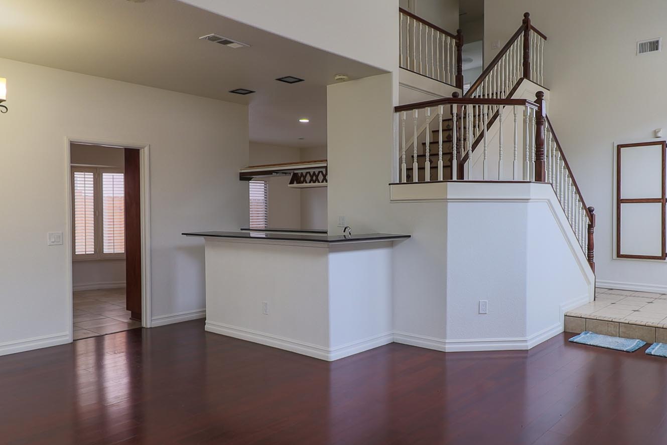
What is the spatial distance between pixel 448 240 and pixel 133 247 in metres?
3.87

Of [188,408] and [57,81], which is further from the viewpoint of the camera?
[57,81]

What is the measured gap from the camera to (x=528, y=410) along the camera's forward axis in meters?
3.47

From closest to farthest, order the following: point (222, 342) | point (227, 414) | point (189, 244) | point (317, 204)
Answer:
point (227, 414)
point (222, 342)
point (189, 244)
point (317, 204)

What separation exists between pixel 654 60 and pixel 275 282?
5726 millimetres

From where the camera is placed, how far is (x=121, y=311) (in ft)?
24.8

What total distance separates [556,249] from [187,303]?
440 cm

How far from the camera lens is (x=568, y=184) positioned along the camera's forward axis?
6167 mm

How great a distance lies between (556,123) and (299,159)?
7.01m

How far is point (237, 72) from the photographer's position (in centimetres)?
561

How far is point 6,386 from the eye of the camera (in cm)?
437

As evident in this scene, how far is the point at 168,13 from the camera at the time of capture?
3977 millimetres

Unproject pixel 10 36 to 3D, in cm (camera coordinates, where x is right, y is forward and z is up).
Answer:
(-257, 463, 149)

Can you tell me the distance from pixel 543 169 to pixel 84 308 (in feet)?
20.9

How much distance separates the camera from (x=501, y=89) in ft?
23.2

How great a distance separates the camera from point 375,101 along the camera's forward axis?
18.5ft

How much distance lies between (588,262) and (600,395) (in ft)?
9.60

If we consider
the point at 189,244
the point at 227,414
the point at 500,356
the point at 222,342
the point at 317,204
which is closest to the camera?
the point at 227,414

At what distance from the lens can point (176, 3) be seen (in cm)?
378

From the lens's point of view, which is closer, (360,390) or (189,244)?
(360,390)

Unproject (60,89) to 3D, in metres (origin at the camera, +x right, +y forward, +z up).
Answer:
(-2.69, 5.68, 1.32)

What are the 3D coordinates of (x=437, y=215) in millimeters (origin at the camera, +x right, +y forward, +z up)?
(1010, 5059, 63)

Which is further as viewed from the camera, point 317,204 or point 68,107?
point 317,204
